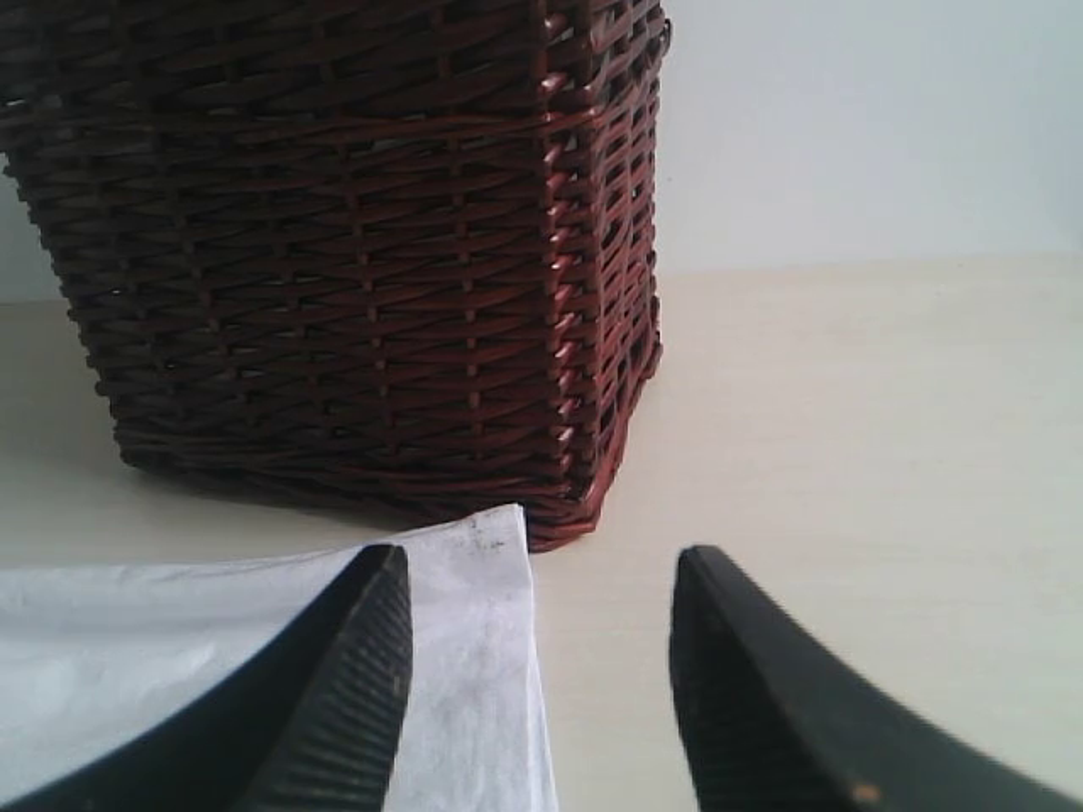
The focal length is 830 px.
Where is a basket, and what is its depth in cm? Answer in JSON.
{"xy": [347, 229], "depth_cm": 35.2}
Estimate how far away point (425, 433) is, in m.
0.402
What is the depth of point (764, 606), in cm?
9.8
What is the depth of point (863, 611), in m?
0.364
